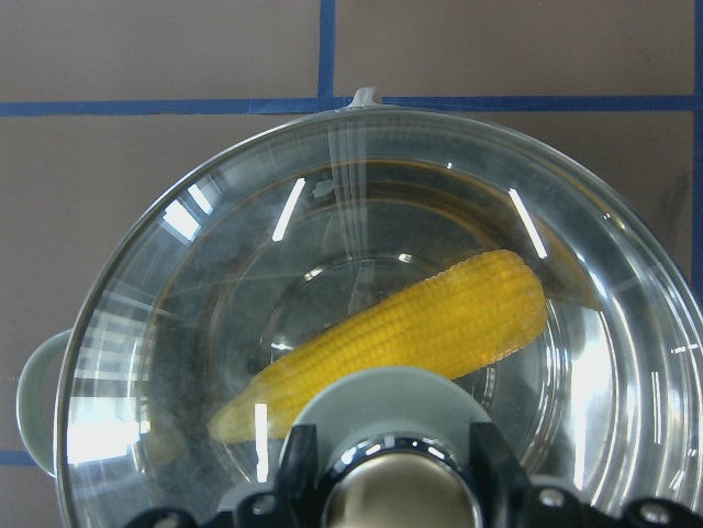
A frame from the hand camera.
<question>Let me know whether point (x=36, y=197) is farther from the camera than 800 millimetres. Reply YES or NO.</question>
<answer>NO.</answer>
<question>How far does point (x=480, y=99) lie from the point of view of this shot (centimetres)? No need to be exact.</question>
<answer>33 centimetres.</answer>
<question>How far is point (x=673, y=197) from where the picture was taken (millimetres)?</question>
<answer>323 millimetres.</answer>
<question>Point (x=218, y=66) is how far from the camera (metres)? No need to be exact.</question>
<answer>0.33 metres.</answer>
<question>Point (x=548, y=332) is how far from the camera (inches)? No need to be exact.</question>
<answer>10 inches.</answer>
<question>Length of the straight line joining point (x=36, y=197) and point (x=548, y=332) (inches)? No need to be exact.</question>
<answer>13 inches.</answer>
